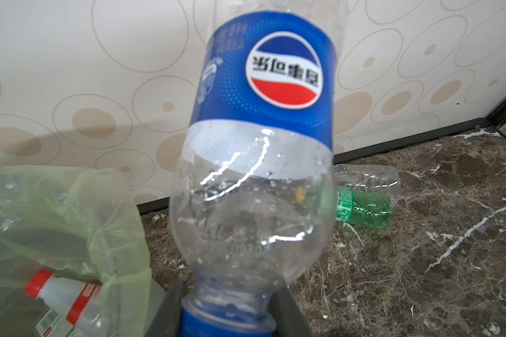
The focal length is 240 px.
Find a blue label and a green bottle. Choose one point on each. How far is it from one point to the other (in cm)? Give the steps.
Blue label: at (266, 81), depth ≈ 7.4 cm
Green bottle: at (364, 209), depth ≈ 41.1 cm
Offset in the image plane ≈ 25.0 cm
Depth offset = 41.1 - 7.4 = 33.7 cm
Total distance = √(offset in the image plane² + depth offset²) = √(25.0² + 33.7²) = 42.0 cm
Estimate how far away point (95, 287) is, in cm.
32.0
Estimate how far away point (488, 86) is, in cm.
50.6
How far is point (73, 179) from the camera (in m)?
0.196
